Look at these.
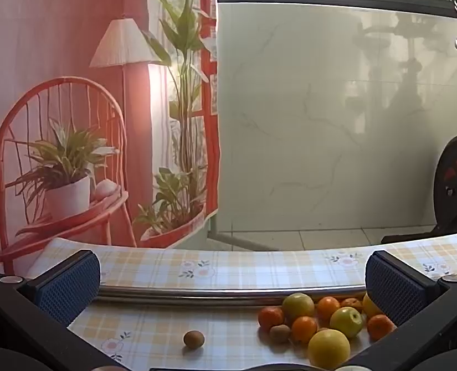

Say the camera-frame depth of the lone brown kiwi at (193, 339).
It's roughly 55 cm from the lens.

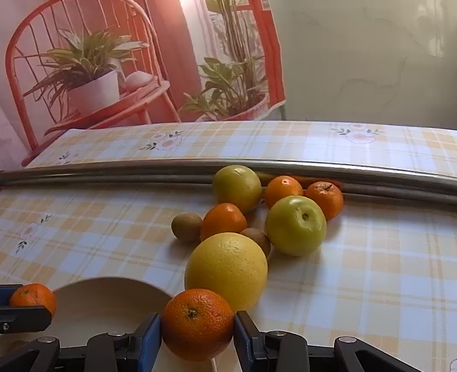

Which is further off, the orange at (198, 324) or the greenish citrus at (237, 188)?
Farther: the greenish citrus

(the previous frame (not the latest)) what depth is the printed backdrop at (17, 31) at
73 cm.

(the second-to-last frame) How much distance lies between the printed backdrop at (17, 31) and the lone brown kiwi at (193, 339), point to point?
Best guess: 67 cm.

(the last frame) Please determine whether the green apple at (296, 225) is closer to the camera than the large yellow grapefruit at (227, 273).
nope

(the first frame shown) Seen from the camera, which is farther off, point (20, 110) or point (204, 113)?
Point (204, 113) is the farther one.

